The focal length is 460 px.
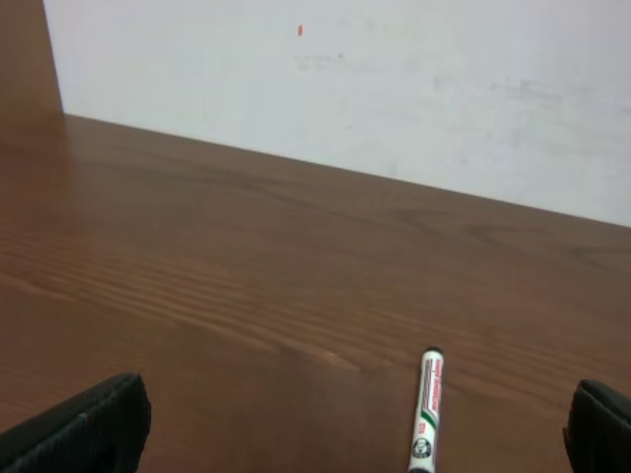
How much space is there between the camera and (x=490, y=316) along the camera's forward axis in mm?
386

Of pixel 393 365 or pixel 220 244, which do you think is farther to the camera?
pixel 220 244

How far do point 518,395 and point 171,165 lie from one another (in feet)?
1.66

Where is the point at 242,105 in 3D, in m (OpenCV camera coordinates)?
(-0.102, -0.186, 0.660)

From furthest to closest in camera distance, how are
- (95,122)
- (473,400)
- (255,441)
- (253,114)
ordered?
(95,122), (253,114), (473,400), (255,441)

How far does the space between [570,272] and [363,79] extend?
342mm

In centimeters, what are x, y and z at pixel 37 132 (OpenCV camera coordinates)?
(-40.5, -15.2, 70.0)

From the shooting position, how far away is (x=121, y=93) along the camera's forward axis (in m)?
0.72

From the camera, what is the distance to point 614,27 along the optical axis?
46.2 cm

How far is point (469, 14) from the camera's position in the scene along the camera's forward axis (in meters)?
0.51

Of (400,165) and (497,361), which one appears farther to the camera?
(400,165)

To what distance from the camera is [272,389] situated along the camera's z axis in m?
0.31

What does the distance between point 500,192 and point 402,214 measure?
0.15 meters

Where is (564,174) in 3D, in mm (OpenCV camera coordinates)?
(317, -79, 550)

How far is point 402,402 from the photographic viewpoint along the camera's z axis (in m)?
0.30

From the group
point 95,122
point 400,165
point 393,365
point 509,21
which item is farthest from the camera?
point 95,122

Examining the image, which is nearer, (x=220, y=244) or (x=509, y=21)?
(x=220, y=244)

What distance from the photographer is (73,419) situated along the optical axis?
7.5 centimetres

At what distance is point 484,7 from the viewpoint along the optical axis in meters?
0.50

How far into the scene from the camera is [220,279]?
41.2 cm

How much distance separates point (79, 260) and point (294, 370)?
232 mm

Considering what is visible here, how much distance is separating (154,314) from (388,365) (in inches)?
7.32

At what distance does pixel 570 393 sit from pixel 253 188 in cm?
41.3
